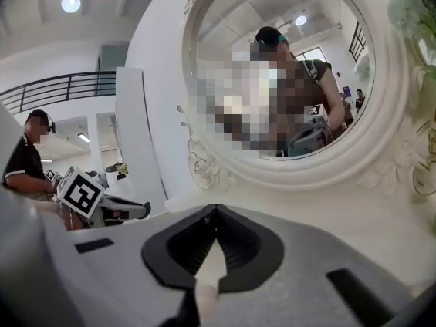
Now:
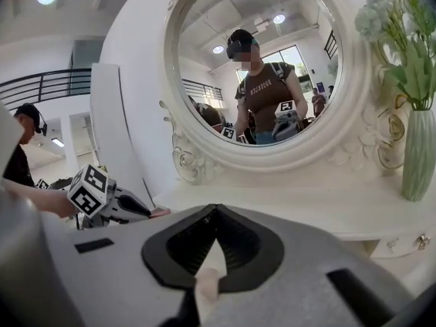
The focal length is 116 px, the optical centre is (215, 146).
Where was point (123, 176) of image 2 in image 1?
[142, 176]
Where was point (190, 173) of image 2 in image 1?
[204, 181]
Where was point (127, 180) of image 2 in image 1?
[146, 179]
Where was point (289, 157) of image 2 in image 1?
[313, 175]
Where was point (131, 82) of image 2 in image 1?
[153, 86]
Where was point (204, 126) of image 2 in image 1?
[220, 134]
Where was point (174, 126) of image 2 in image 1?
[191, 132]
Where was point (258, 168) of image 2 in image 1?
[276, 184]
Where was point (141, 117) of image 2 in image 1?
[162, 120]
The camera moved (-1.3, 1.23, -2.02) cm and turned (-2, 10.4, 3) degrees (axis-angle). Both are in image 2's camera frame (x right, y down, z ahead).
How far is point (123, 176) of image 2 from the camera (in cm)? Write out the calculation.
In image 1: (142, 176)
Lens distortion: too large to triangulate
Depth by eye: about 72.7 cm
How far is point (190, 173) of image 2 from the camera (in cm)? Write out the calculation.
In image 1: (204, 181)
Lens distortion: small
Without the rotation = (204, 181) rotated by (2, -10.4, -3) degrees = (184, 179)
Disparity in x = 184 - 190 = -6 px, too small to triangulate
Depth by eye: about 38.7 cm
